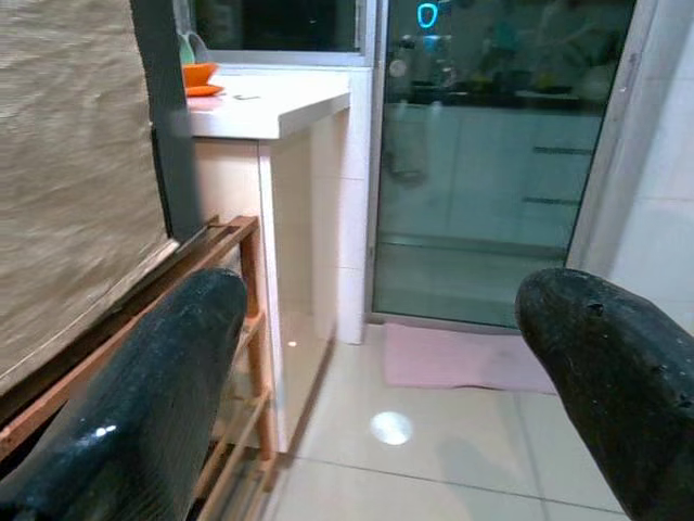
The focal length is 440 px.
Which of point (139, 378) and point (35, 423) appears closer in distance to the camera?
point (139, 378)

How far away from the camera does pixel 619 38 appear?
1.101 meters

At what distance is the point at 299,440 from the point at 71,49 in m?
0.948

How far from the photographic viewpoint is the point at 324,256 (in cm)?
109.8

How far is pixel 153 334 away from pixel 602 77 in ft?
4.450

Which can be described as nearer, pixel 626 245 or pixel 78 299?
pixel 78 299

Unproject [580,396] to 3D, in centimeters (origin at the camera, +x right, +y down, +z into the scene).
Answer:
(4.2, 2.6, 7.9)

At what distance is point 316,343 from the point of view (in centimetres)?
110.2

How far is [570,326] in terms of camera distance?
0.268 feet

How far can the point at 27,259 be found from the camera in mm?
329

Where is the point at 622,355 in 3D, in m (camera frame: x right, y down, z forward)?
(0.044, 0.016, 0.070)

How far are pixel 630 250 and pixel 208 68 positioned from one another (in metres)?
1.097

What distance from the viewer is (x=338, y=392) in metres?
1.209

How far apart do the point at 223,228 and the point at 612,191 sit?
102.3 centimetres

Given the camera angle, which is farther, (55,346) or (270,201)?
(270,201)

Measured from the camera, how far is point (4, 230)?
1.020 feet

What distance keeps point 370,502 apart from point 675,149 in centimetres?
105.1

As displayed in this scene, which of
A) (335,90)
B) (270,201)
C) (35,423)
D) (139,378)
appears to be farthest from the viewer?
(335,90)

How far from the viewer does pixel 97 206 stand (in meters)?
0.393

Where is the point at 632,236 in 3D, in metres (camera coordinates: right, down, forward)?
(0.725, -0.045, 1.114)

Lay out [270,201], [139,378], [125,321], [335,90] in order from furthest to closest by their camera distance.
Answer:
[335,90], [270,201], [125,321], [139,378]

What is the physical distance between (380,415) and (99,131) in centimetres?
96.2

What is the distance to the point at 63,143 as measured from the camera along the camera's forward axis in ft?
1.157
